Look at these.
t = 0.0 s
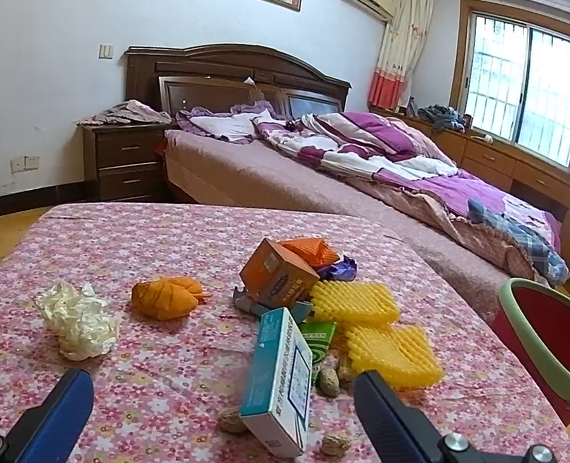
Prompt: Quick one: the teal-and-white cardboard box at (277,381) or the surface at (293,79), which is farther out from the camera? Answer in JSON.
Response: {"result": "surface at (293,79)"}

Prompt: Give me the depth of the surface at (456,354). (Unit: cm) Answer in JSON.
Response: {"result_cm": 29.5}

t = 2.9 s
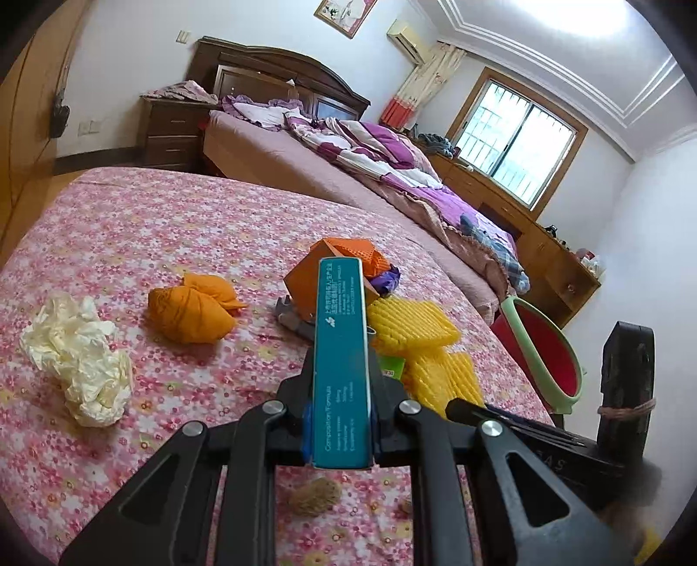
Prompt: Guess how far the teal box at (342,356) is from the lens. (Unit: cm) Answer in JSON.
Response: {"result_cm": 9.3}

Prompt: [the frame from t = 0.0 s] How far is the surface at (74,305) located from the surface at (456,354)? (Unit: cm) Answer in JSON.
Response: {"result_cm": 34.7}

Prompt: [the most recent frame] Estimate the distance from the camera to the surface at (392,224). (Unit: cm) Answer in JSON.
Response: {"result_cm": 48.3}

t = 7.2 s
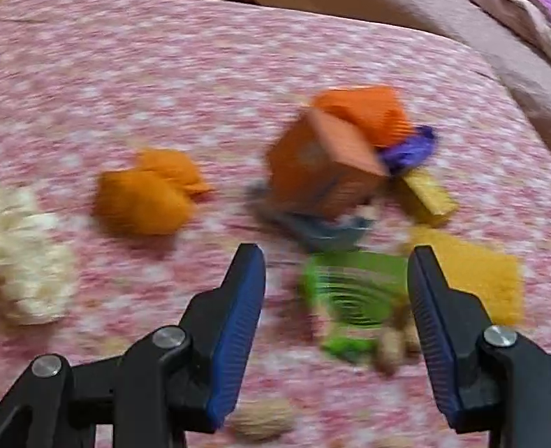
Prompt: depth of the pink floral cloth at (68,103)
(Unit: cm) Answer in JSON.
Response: {"result_cm": 27.9}

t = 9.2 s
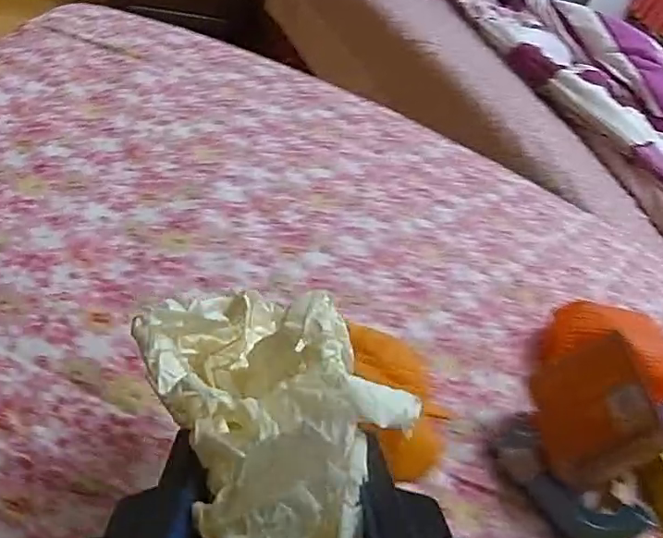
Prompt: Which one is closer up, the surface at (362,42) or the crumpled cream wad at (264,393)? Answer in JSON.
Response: {"result": "crumpled cream wad at (264,393)"}

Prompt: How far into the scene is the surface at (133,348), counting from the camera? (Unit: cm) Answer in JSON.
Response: {"result_cm": 16.7}

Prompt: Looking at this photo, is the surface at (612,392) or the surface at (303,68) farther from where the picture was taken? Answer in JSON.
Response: {"result": "surface at (303,68)"}

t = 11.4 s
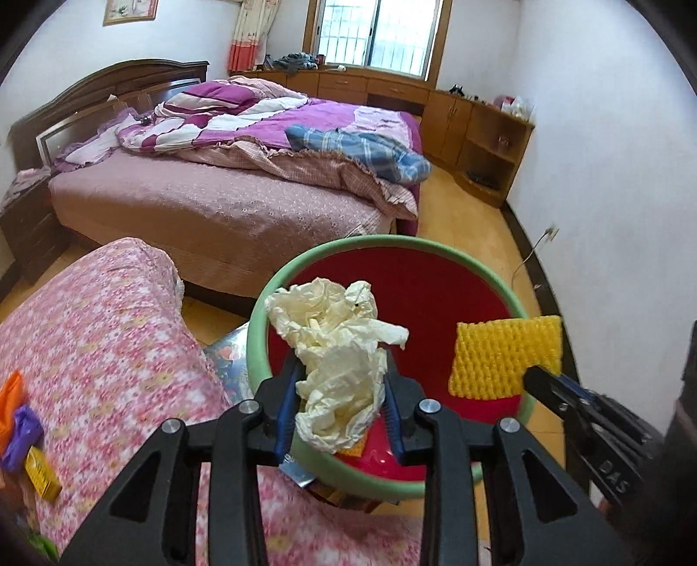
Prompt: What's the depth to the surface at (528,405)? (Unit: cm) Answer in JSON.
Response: {"result_cm": 16.2}

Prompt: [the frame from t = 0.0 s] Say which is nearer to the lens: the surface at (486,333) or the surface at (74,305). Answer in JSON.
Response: {"result": "surface at (74,305)"}

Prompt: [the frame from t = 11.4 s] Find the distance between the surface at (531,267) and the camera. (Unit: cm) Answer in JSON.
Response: {"result_cm": 127.3}

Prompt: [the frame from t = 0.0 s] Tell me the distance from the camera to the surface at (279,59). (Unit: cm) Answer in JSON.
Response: {"result_cm": 250.6}

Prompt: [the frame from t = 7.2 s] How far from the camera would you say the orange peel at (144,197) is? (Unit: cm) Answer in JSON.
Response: {"result_cm": 22.1}

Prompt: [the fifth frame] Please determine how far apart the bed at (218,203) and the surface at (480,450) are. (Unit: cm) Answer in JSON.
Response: {"result_cm": 66.1}

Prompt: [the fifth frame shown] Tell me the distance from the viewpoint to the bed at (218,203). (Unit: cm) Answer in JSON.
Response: {"result_cm": 56.8}

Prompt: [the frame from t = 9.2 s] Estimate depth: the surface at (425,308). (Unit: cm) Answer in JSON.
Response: {"result_cm": 25.0}

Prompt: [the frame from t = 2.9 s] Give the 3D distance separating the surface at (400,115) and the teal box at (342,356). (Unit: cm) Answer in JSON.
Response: {"result_cm": 373.8}

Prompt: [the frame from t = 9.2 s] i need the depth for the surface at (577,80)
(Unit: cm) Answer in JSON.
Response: {"result_cm": 115.8}

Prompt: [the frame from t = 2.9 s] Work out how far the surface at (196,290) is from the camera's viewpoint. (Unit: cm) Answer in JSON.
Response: {"result_cm": 15.6}

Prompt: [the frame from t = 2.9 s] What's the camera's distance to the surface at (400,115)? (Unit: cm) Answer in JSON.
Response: {"result_cm": 295.4}

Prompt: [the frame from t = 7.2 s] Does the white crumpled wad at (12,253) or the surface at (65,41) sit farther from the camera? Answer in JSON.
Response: {"result": "surface at (65,41)"}

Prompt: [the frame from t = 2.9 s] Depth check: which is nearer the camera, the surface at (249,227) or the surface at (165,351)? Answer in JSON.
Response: {"result": "surface at (165,351)"}

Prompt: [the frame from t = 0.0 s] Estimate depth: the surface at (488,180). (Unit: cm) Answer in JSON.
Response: {"result_cm": 272.9}

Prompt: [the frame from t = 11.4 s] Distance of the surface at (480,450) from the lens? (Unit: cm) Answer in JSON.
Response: {"result_cm": 6.2}

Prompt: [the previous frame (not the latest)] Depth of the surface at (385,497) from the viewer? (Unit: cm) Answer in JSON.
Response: {"result_cm": 9.3}

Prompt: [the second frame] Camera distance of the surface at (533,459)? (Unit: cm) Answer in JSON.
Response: {"result_cm": 4.9}

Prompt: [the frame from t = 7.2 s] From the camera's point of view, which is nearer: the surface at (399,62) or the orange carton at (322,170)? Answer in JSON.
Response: {"result": "orange carton at (322,170)"}

